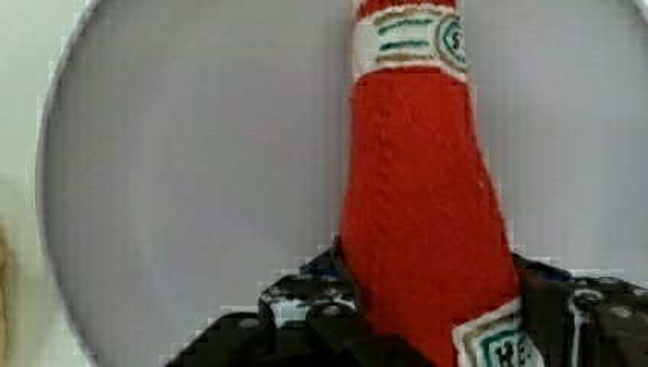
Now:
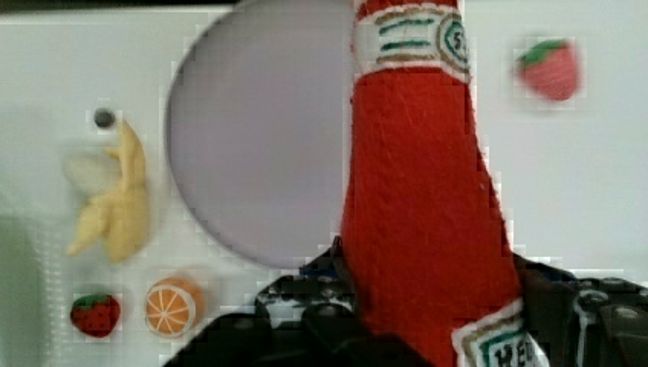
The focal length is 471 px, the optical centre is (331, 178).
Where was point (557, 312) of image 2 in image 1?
on the gripper
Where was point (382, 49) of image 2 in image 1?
moved
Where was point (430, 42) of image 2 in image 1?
moved
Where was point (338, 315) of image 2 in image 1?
on the gripper
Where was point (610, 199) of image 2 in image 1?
out of view
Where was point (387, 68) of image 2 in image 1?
moved
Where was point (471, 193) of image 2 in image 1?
moved
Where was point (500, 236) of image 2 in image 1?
on the gripper
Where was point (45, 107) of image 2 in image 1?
out of view
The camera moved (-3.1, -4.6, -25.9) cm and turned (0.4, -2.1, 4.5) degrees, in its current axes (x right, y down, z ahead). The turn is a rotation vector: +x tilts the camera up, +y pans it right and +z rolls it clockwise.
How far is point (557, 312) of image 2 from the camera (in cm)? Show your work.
Same point in image 1: it moves with the camera, so can't triangulate
Depth: about 12.6 cm
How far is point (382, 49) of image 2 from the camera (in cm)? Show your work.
Same point in image 1: it moved, so can't triangulate
Depth: about 14.1 cm
